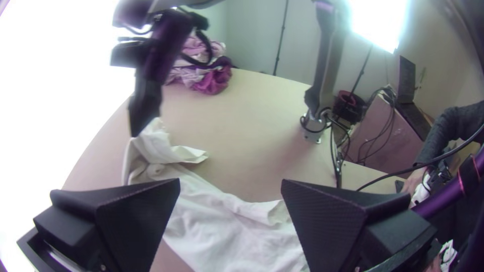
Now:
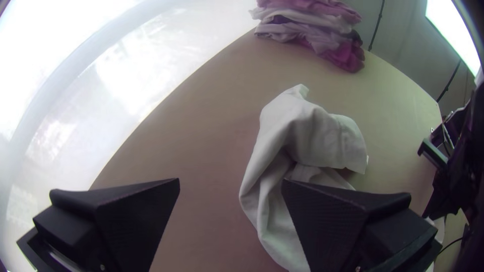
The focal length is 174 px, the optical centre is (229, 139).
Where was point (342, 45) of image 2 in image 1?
[206, 75]
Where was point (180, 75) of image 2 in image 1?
[99, 123]
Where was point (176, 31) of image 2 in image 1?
[95, 89]
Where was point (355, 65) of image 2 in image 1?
[215, 89]
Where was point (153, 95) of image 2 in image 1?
[84, 138]
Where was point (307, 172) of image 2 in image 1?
[153, 167]
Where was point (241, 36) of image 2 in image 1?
hidden
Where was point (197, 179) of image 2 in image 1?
[108, 183]
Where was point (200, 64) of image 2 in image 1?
[111, 112]
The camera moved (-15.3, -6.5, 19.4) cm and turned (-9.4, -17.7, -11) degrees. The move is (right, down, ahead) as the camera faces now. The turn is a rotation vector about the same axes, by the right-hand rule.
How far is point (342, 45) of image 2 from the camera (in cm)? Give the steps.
Same point in image 1: (206, 75)
Lens distortion: too large to triangulate
Depth by eye ≈ 33.6 cm
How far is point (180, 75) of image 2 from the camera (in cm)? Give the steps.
Same point in image 1: (99, 123)
Lens distortion: too large to triangulate
Depth by eye ≈ 40.6 cm
